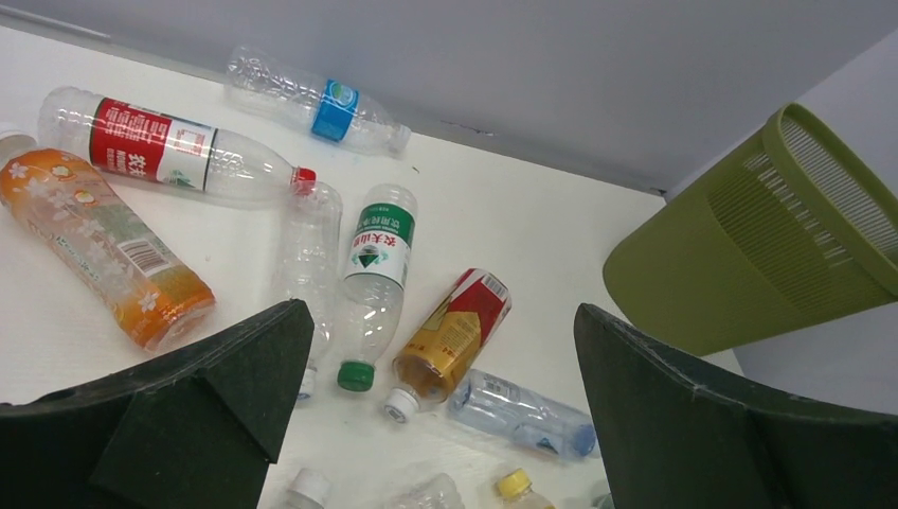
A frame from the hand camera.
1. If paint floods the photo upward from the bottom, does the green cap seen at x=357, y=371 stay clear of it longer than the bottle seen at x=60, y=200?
no
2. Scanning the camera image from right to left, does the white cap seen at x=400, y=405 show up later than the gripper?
yes
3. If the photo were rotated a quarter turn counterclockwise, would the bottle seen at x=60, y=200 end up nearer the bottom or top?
bottom
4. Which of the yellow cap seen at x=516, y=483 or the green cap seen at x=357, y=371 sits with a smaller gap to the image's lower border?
the yellow cap
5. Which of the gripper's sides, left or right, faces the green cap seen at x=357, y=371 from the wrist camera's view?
left
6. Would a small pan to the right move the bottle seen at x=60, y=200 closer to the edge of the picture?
yes
